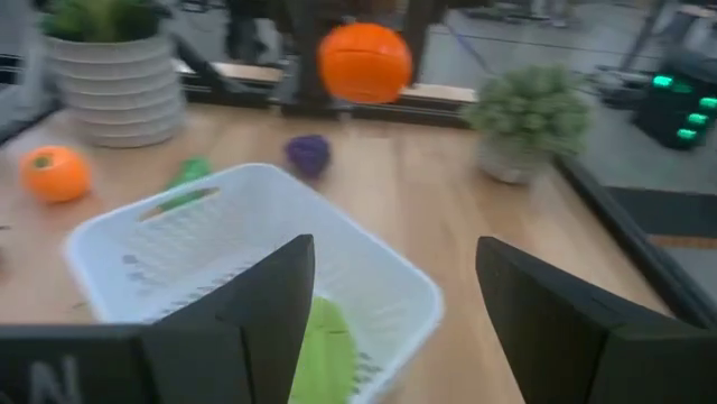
Query: For an arm entering from the right edge of the camera's view, which of the pumpkin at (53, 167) or the green leafy toy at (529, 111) is first in line? Return JSON.
Result: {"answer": "the green leafy toy"}
Query: Would the centre of the photo get closer to the green leafy toy if the green leafy toy were nudged slightly rightward? Return JSON.
Result: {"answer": "no"}
Query: Which would less easily pass through a narrow gap, the pumpkin or the green leafy toy? Return JSON.
Result: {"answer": "the green leafy toy"}
Query: To fill a windowsill from end to end, which would you need a smaller number of, the pumpkin or the green leafy toy? Return JSON.
Result: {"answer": "the green leafy toy"}
Query: Scanning sideways across the image, starting from which edge, left or right, would the pumpkin turn up later? Return JSON.
Result: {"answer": "right"}
